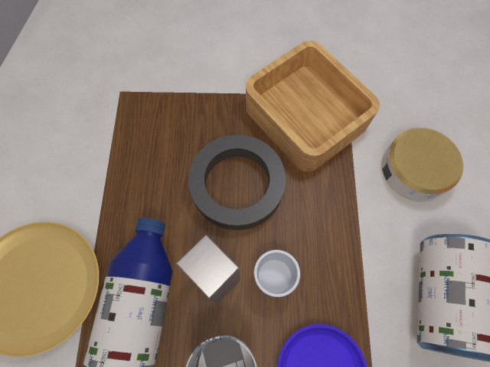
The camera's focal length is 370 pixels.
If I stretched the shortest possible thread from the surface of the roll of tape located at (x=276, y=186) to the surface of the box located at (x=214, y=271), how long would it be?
3.2 cm

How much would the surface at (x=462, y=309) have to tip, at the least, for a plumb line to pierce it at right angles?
25 degrees

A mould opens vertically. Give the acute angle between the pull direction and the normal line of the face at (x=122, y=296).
4 degrees

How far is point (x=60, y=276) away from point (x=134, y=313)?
12.5 cm

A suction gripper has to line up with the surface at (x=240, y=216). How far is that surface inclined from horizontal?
0 degrees

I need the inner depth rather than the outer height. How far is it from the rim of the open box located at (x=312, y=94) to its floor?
3.9 cm

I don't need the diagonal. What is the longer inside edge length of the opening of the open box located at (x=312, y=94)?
11.3 cm

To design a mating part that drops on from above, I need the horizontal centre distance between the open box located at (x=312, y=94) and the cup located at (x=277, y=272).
21.2 cm

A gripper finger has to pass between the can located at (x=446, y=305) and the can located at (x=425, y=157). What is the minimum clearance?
5.2 cm

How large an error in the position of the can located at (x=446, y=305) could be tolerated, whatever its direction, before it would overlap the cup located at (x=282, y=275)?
12.2 cm

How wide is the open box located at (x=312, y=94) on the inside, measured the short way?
9.9 cm

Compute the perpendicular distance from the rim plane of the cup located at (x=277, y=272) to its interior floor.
3.0 cm

